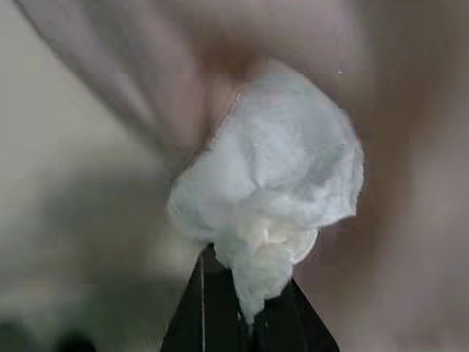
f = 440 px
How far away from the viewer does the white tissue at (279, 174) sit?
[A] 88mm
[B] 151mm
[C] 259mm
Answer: [A]
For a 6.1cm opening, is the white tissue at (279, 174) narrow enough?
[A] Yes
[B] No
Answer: [A]
